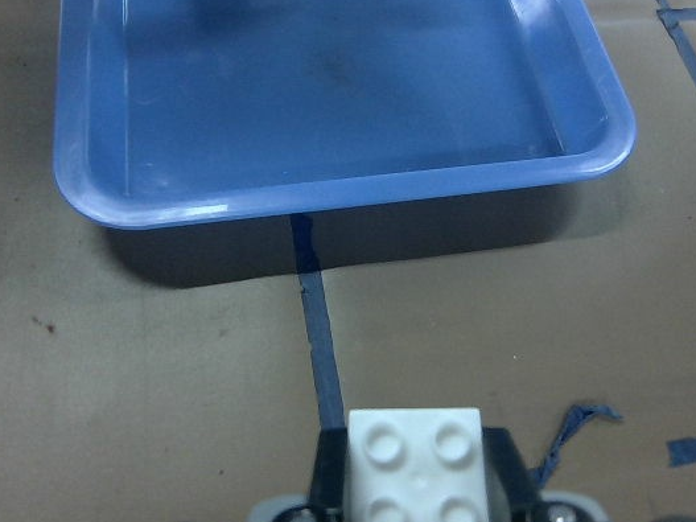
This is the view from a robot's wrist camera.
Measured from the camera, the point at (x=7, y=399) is 25 cm away.
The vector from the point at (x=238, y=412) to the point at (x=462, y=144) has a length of 17 cm.
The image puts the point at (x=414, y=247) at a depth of 29 cm.
